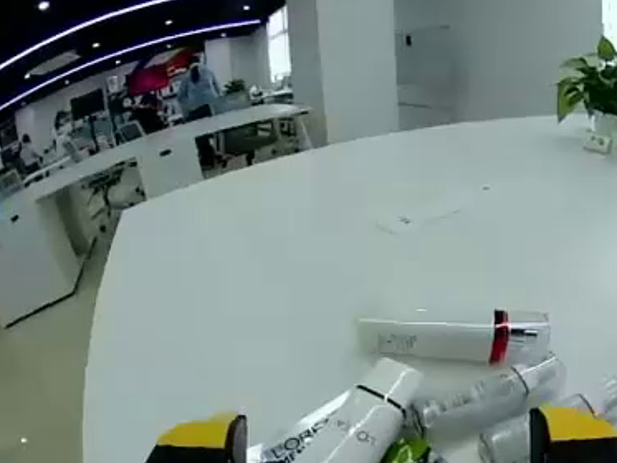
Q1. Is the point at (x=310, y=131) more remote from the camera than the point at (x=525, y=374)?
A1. yes

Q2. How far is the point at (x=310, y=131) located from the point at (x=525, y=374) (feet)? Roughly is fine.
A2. 10 feet

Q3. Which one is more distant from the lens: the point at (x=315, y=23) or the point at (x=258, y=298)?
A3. the point at (x=315, y=23)

